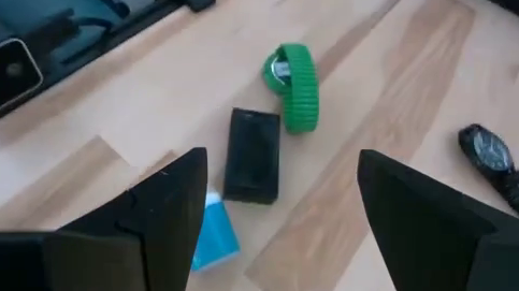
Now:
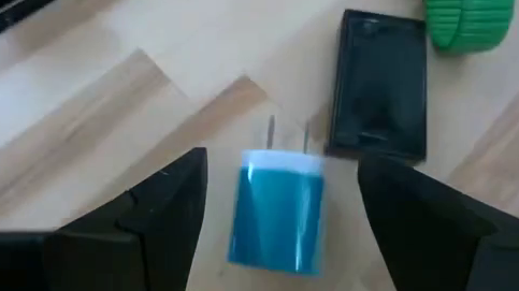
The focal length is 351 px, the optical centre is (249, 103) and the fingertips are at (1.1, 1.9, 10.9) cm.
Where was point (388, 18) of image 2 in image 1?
[258, 114]
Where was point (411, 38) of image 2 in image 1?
[271, 125]
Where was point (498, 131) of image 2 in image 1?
[321, 179]
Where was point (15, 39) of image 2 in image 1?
out of view
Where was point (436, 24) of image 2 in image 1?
[286, 115]
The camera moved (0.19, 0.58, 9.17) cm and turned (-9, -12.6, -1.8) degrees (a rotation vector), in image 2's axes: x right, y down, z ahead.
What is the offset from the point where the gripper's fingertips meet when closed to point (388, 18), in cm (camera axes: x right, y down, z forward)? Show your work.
Match in image 1: (258, 114)
Lens distortion: small
With the camera's turn undone = (258, 114) rotated by (9, 12.6, 1.8) degrees = (338, 59)
Disparity in x = 338 - 388 = -50 px
Pixels from centre = 338 - 249 = 89 px
Depth = (focal length × move right - pixels from centre × move ahead) / disparity = (351 × 0.19 - 89 × 9.17) / (-50) = (66.69 - 816.13) / (-50) = -749.44 / (-50) = 15.0 cm
Right of the camera = (x - centre x) × depth / focal length = (388 - 249) × 15.0 / 351 = 5.9 cm
Down from the camera = (y - centre y) × depth / focal length = (18 - 103) × 15.0 / 351 = -3.6 cm
From the fingertips = (right, down, depth) - fingertips = (5.9, -3.6, 15.0) - (1.1, 1.9, 10.9) = (4.8, -5.5, 4.1) cm
If I closed now, would that point be between the fingertips? no
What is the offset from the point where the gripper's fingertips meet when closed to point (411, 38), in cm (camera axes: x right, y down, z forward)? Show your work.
Match in image 1: (271, 125)
Lens distortion: small
With the camera's turn undone = (271, 125) rotated by (9, 12.6, 1.8) degrees = (351, 71)
Disparity in x = 351 - 411 = -60 px
Pixels from centre = 351 - 249 = 102 px
Depth = (focal length × move right - pixels from centre × move ahead) / disparity = (351 × 0.19 - 102 × 9.17) / (-60) = (66.69 - 935.34) / (-60) = -868.65 / (-60) = 14.5 cm
Right of the camera = (x - centre x) × depth / focal length = (411 - 249) × 14.5 / 351 = 6.7 cm
Down from the camera = (y - centre y) × depth / focal length = (38 - 103) × 14.5 / 351 = -2.7 cm
From the fingertips = (right, down, depth) - fingertips = (6.7, -2.7, 14.5) - (1.1, 1.9, 10.9) = (5.6, -4.6, 3.6) cm
If I closed now, would that point be between the fingertips? no
